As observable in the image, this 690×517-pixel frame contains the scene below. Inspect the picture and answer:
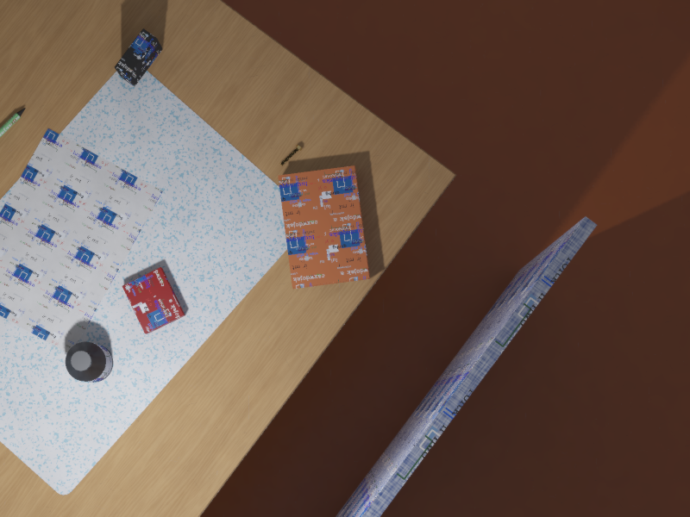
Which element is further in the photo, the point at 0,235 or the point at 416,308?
the point at 416,308

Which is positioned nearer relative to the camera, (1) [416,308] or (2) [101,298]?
(2) [101,298]

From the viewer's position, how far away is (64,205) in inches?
118.67

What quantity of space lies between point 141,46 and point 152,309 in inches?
16.20

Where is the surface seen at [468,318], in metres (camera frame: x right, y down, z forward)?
(0.238, 0.115, 3.650)

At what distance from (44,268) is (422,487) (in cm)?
97.4

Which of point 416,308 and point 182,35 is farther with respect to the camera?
point 416,308

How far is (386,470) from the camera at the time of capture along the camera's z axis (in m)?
2.885

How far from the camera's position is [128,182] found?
9.898 feet

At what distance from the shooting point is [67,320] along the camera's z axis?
3000mm

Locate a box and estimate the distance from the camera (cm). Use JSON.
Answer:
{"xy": [153, 301], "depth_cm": 297.3}

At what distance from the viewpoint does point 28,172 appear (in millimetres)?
3018

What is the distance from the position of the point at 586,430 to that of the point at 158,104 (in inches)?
44.48

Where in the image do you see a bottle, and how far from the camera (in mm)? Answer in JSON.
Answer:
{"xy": [89, 362], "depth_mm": 2847}

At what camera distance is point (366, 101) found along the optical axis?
3684 millimetres

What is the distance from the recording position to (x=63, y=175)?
3.018 meters

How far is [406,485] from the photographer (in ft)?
11.894

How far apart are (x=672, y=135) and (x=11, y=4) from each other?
1341 mm

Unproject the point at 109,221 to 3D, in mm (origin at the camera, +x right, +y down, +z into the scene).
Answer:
(-373, -58, 3012)
